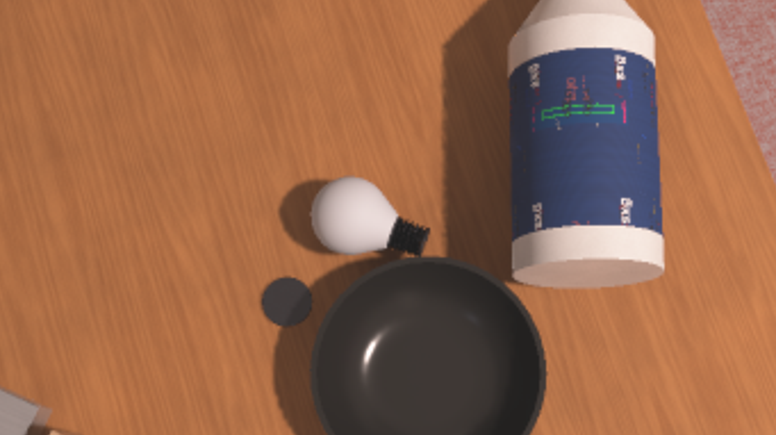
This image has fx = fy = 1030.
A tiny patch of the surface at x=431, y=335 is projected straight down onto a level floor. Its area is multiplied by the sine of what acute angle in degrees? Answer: 90
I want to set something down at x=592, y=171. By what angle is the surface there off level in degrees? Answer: 4
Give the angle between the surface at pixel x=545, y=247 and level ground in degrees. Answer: 43
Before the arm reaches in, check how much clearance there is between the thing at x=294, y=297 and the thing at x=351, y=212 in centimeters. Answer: 2.3
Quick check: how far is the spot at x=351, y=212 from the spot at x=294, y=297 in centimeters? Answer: 5.7
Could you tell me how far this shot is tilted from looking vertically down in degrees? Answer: 15
